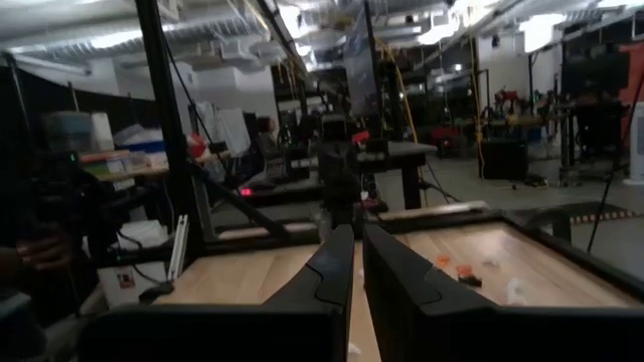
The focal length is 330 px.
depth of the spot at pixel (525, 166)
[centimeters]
417 cm.
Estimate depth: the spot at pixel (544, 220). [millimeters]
652 mm.
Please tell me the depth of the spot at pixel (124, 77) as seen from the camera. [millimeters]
4519 mm.
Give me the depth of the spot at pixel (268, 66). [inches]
202 in.
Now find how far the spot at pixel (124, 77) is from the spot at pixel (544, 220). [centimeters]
528 cm.
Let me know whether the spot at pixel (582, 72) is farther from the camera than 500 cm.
No.
